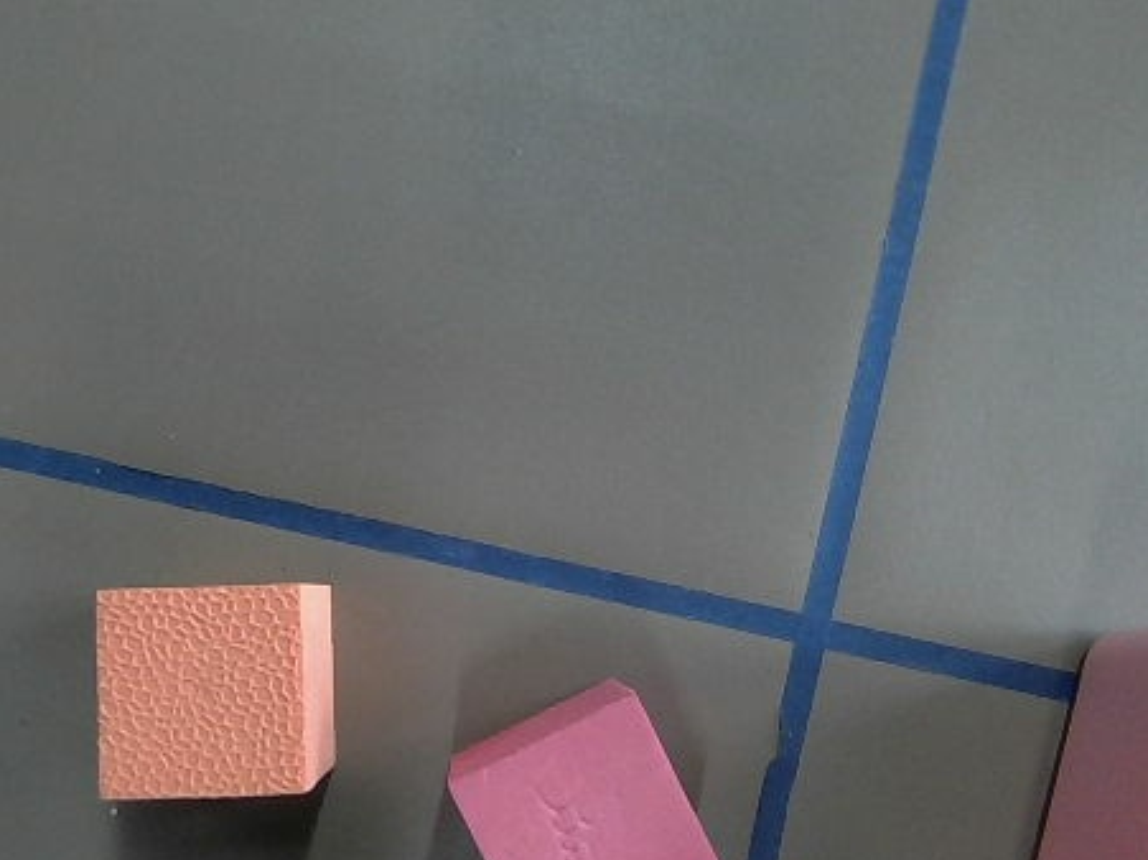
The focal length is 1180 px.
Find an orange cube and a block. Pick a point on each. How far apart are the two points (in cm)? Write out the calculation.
Orange cube: pixel (215, 675), depth ≈ 33.4 cm
Block: pixel (586, 833), depth ≈ 33.3 cm
Difference in the image plane ≈ 11.4 cm
Depth difference = 33.4 - 33.3 = 0.1 cm
Straight-line distance = sqrt(difference in the image plane^2 + depth difference^2) = sqrt(11.4^2 + 0.1^2) = 11.4 cm
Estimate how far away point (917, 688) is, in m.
0.39
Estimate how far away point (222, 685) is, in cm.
33.4
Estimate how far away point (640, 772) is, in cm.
33.3
